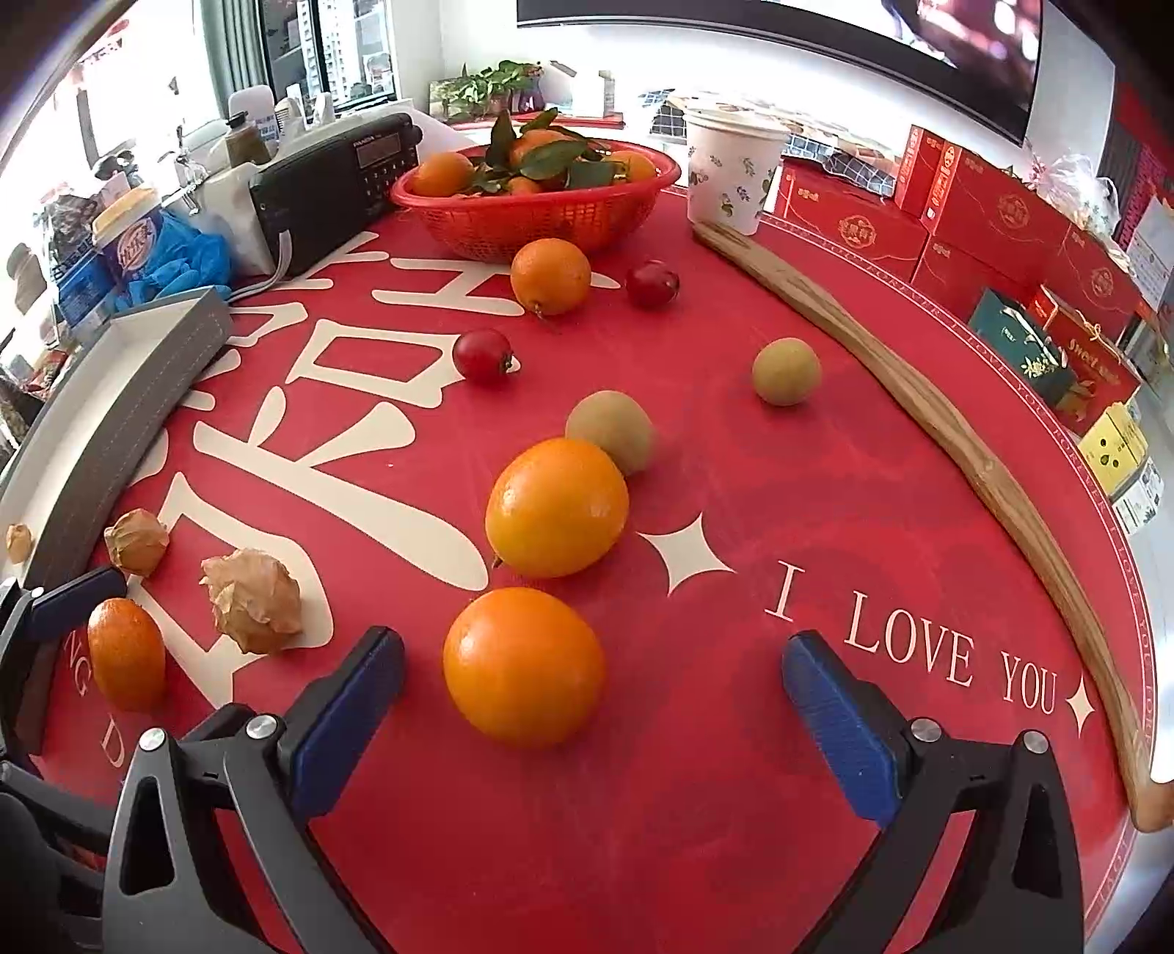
**Question:** Cutting a strip off one side of this photo to lose the larger yellow-orange fruit at (557,505) but keep the paper cup, which side should I cut, right or left?
**Answer:** left

**Question:** Seen from behind a backlit sign showing this photo, does the smooth orange at (523,666) appear to the left or right of the paper cup?
**Answer:** right

**Question:** Would a depth camera at this viewpoint give the greenish-brown fruit at (610,430) a lesser depth reading than the paper cup?
**Answer:** yes

**Question:** A laser rangefinder at the camera fires one pulse that strikes both the paper cup and the larger yellow-orange fruit at (557,505). Does the reflection off the paper cup come back later?
**Answer:** yes

**Question:** In a depth image where larger numbers mean farther from the camera, which would have the smaller value, the dark red fruit at (652,285) or the greenish-brown fruit at (610,430)?
**Answer:** the greenish-brown fruit

**Question:** With image rows numbered from the top starting at zero, is the row number of the smooth orange at (523,666) larger than that of the dark red fruit at (652,285)?
**Answer:** yes

